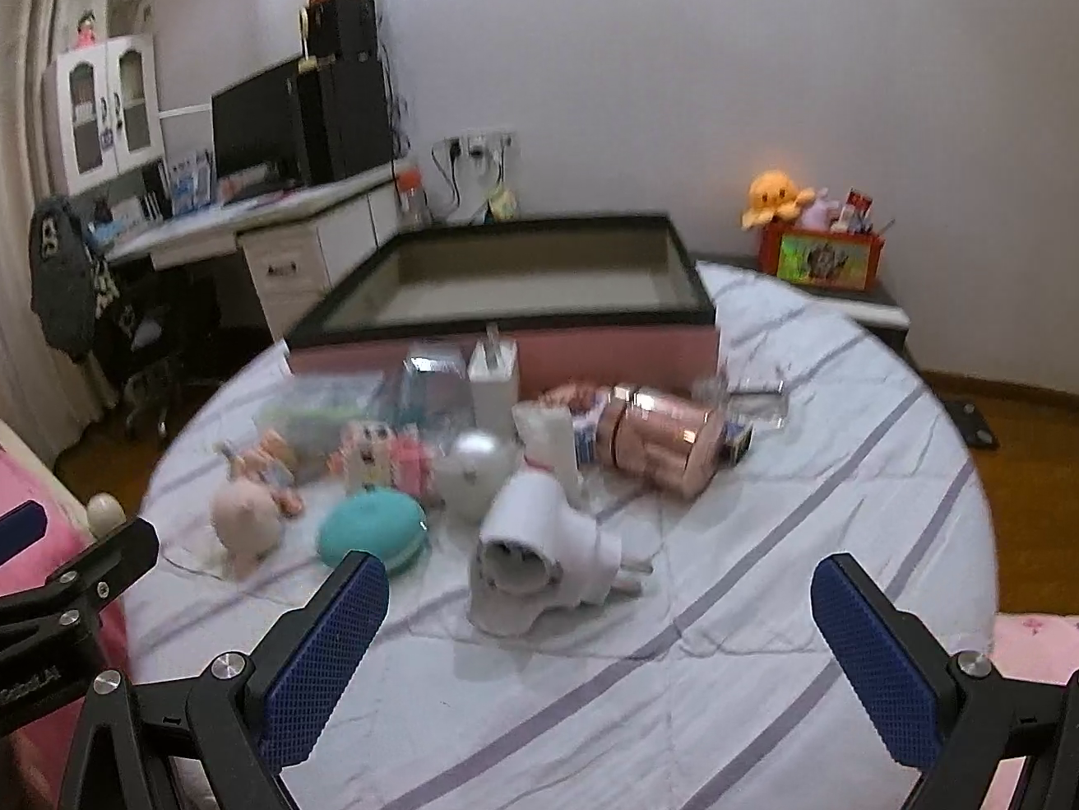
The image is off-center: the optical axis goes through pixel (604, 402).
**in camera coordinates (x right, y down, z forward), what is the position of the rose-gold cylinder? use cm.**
(3.1, 1.1, 22.9)

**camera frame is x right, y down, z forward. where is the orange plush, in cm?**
(45.3, -55.7, 116.1)

